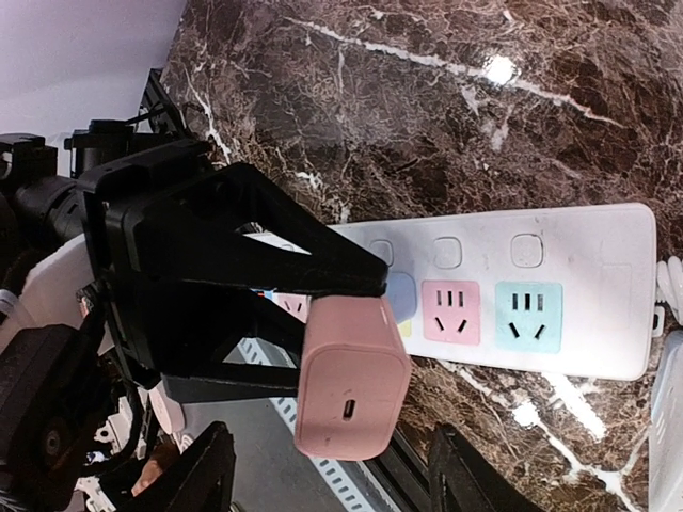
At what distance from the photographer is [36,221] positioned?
0.141 meters

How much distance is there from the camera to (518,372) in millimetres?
186

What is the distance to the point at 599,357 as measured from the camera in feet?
0.423

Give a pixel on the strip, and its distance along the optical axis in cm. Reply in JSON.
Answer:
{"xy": [534, 321], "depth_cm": 15.1}

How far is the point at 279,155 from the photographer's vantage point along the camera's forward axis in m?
0.305

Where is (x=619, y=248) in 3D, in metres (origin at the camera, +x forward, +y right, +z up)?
(0.120, 0.120, 0.004)

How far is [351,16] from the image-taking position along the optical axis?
0.760 ft

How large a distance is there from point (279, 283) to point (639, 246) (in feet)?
0.469

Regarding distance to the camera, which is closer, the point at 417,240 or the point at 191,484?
the point at 191,484

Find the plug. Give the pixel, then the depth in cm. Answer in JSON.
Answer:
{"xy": [352, 378], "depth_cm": 8.6}

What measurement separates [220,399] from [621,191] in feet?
0.672

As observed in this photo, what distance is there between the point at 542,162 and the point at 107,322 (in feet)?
0.712

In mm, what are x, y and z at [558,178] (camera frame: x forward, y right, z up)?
(160, 116, 40)

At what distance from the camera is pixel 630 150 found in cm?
13.1

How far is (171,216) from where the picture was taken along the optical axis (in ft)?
0.336

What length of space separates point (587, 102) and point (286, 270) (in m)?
0.167

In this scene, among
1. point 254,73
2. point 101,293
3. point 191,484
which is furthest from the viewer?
point 254,73

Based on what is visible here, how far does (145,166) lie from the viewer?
111mm

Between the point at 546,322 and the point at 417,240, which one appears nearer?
the point at 546,322
